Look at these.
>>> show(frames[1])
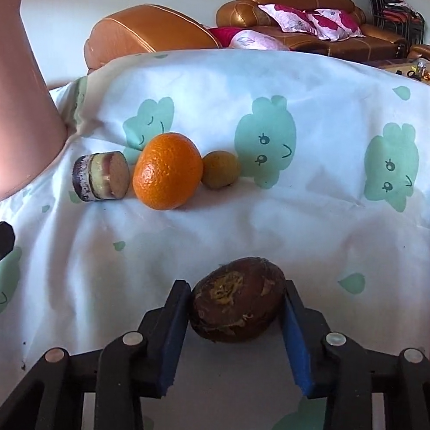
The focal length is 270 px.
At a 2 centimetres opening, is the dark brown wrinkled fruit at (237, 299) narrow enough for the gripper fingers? No
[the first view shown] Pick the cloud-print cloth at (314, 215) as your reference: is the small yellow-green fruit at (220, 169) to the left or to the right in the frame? Left
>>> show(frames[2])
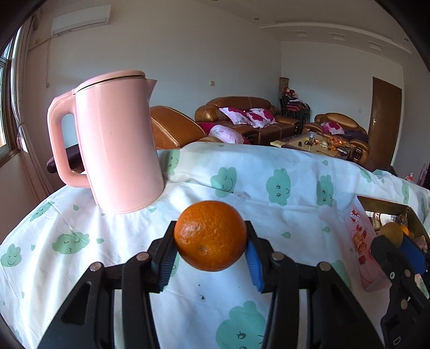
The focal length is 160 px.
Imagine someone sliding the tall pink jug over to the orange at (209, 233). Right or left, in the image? Right
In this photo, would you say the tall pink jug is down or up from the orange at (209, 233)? Up
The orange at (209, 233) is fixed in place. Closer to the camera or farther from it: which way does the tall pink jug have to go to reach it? Closer
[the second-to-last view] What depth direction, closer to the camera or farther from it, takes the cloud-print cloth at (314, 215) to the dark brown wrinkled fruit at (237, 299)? Closer
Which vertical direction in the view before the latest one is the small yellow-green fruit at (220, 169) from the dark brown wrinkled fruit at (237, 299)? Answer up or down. Up
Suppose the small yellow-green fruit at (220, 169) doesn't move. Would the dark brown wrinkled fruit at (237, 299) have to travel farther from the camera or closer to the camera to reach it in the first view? Farther
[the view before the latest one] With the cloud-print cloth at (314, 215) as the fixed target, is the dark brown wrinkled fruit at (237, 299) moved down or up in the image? Up
